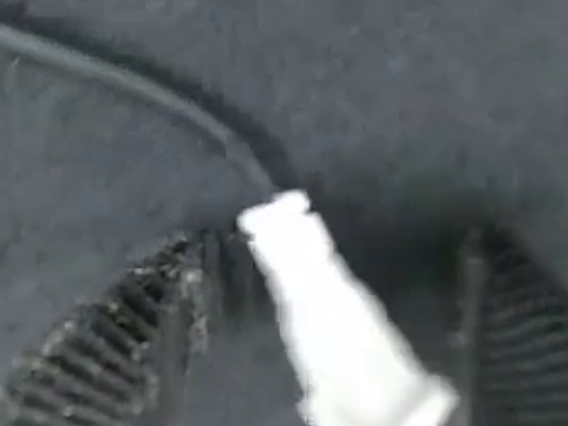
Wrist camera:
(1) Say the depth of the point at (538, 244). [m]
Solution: Around 0.117 m.
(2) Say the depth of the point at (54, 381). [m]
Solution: Around 0.096 m.
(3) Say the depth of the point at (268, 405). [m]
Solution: Around 0.131 m.
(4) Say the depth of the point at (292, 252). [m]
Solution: Around 0.113 m.
